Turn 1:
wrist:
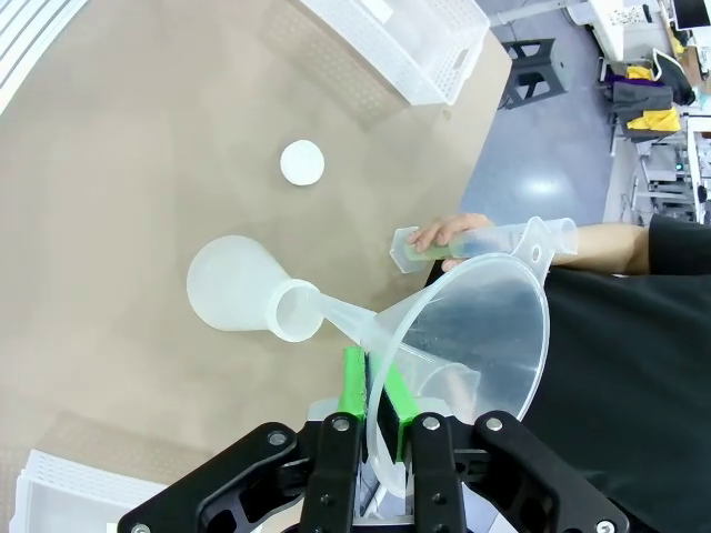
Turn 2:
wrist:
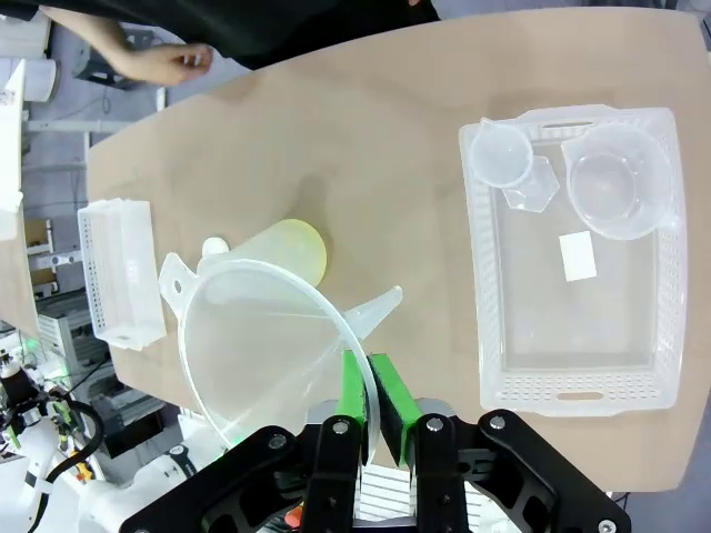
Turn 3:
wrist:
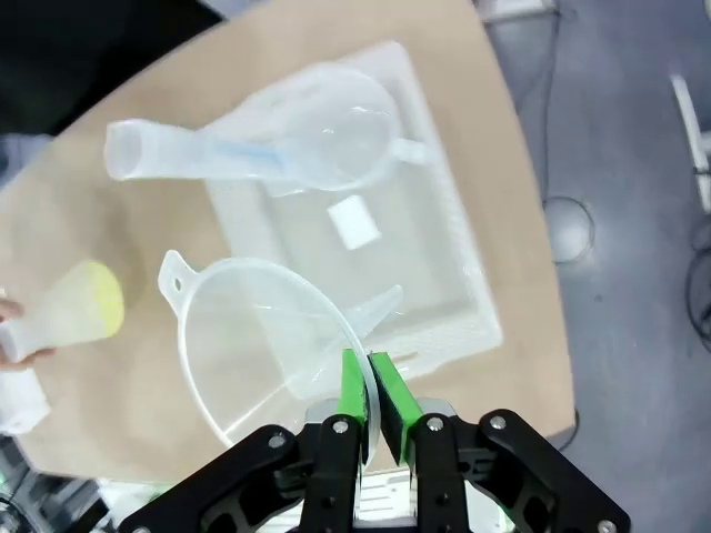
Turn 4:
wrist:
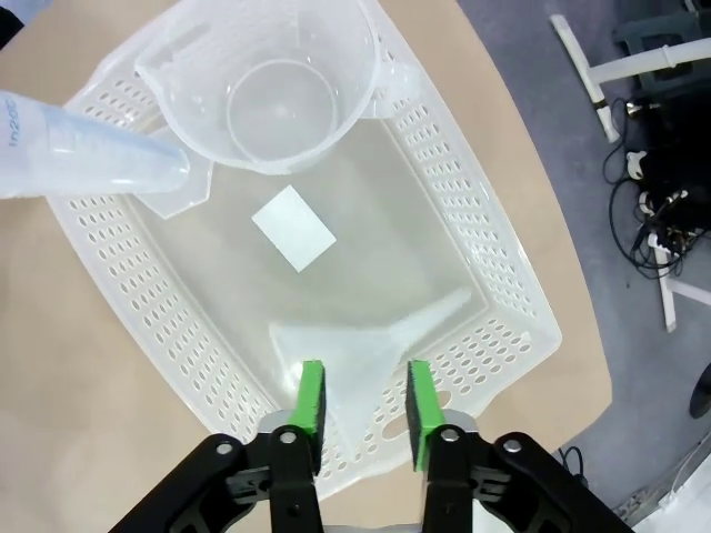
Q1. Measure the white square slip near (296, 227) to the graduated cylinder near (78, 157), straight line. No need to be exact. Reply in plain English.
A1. About 169 millimeters.

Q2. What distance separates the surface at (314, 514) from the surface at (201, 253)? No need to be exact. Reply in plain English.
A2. 225 millimeters

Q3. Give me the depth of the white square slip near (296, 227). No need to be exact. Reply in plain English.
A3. The camera is 272 millimeters from the white square slip near (296, 227).

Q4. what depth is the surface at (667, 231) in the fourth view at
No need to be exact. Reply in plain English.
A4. Maybe 1138 millimeters.

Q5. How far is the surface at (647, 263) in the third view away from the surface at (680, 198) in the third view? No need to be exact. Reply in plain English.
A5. Just about 263 millimeters.

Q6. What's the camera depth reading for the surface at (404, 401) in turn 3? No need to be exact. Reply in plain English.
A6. Approximately 130 millimeters.

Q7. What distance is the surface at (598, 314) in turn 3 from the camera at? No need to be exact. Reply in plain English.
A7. Roughly 1175 millimeters.

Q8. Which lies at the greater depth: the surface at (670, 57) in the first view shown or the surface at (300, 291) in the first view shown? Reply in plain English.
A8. I'd go with the surface at (670, 57) in the first view shown.

